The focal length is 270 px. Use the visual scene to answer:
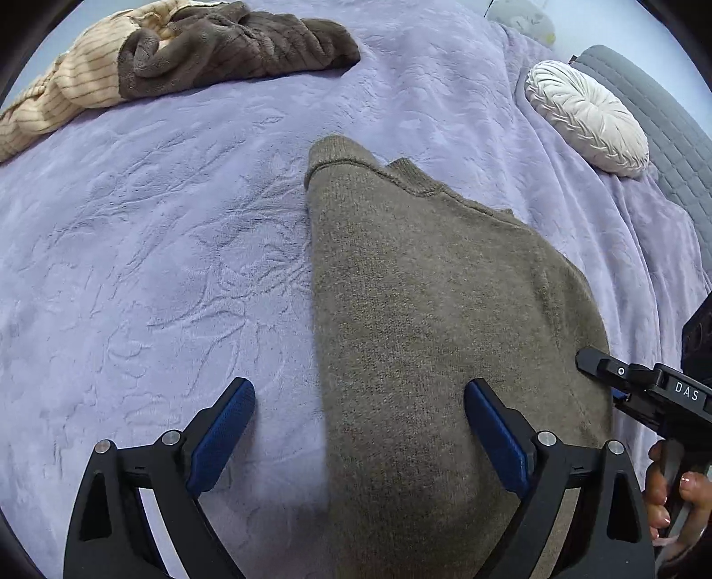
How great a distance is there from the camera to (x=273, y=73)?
25.7cm

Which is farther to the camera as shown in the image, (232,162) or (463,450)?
(232,162)

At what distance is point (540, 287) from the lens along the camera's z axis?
0.150 meters

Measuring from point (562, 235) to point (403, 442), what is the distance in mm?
266

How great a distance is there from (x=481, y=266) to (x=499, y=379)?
6.4 centimetres

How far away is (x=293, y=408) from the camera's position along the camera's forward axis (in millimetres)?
120

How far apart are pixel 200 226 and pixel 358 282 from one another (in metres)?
0.102

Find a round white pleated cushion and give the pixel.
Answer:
(587, 120)

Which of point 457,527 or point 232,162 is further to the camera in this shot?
point 232,162

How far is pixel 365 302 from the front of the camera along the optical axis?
0.113 m

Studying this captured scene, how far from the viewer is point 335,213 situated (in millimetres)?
128

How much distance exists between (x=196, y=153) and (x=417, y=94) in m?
0.261

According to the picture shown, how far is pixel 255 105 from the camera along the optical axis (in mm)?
214

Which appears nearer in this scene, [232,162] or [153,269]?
[153,269]

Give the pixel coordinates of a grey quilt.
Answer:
[668, 133]

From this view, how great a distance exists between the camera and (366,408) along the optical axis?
0.099 m

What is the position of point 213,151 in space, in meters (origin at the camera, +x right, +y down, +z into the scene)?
(-0.115, -0.121, 0.174)

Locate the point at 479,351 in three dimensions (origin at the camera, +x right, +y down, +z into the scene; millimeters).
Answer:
(57, 23, 119)

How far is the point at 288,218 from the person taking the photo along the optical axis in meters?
0.154

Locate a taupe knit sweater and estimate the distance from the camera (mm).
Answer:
[426, 303], 118 mm

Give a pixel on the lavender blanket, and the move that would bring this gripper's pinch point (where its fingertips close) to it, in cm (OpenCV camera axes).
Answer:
(155,249), offset (-12.0, -6.7, 0.0)
